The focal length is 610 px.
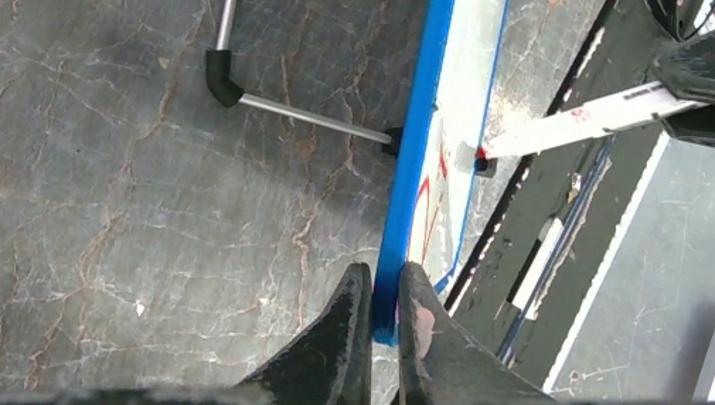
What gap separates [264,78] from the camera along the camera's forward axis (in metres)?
0.289

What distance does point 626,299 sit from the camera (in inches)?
18.99

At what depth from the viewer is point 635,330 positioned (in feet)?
1.625

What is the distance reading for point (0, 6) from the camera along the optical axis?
0.750 ft

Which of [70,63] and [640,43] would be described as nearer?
[70,63]

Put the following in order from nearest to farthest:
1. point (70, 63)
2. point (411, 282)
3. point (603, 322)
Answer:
point (411, 282), point (70, 63), point (603, 322)

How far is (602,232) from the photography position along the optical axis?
17.78 inches

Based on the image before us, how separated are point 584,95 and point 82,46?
322mm

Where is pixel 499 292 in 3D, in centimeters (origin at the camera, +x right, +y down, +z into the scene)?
(9.4, 5.9, 40.0)

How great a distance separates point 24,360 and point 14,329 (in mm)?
13

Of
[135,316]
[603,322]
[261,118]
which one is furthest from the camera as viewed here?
[603,322]

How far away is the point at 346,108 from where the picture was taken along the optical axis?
316 mm

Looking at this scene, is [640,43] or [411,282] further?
[640,43]

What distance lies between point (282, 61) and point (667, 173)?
36.1 cm

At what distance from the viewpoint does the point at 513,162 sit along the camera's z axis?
392 millimetres

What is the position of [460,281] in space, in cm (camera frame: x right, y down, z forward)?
(6.5, 4.9, 38.0)

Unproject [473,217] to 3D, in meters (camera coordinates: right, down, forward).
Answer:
(0.073, 0.009, 0.377)

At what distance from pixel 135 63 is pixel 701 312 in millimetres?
540

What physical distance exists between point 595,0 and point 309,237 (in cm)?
27.0

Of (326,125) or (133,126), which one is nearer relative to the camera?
(133,126)

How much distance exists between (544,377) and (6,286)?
1.121ft

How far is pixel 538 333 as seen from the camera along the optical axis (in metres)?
0.423

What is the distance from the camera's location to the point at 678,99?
0.152m
